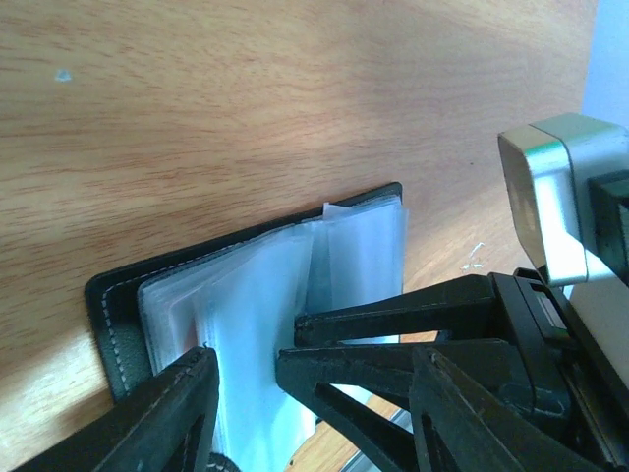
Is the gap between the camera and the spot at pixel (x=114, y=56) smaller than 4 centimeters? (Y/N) N
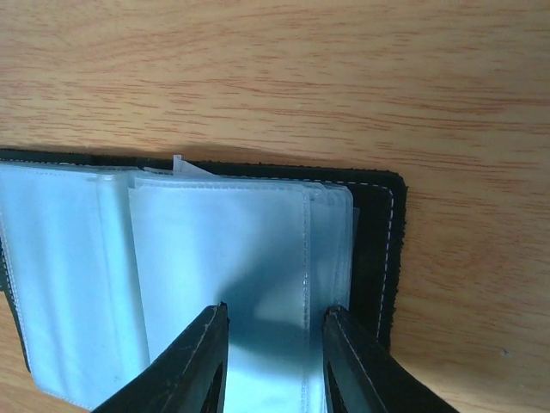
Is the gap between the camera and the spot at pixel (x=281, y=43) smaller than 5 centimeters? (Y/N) N
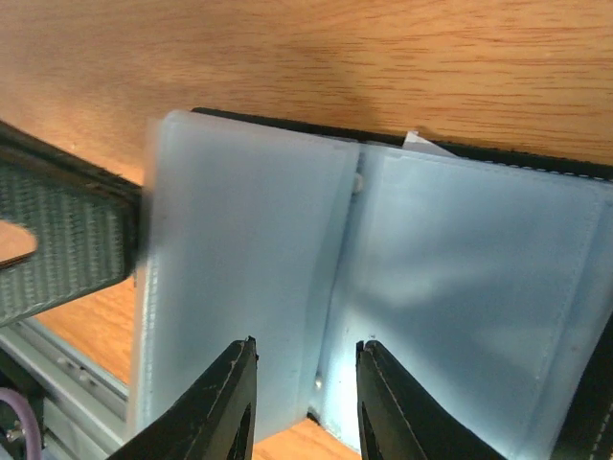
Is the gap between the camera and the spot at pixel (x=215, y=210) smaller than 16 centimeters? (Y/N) Y
